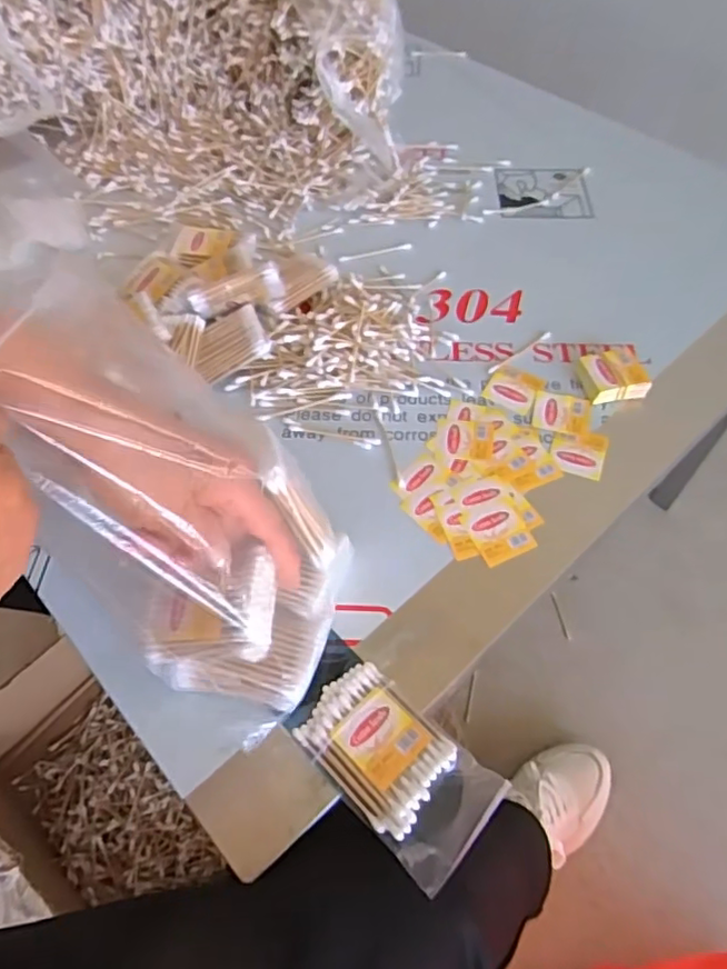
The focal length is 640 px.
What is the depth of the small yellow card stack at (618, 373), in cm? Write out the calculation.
Opposite edges: (578, 377), (649, 377)
Actual size ≈ 5.8 cm
Apparent size = 649 − 578 = 71 px
Distance from the camera = focal length × actual size / apparent size = 640 × 5.8 / 71 = 52.3 cm
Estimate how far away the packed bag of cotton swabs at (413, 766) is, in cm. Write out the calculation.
Opposite edges: (313, 706), (473, 843)
Actual size ≈ 11.6 cm
Apparent size = √((473 − 313)² + (843 − 706)²) = 211 px
Distance from the camera = focal length × actual size / apparent size = 640 × 11.6 / 211 = 35.2 cm
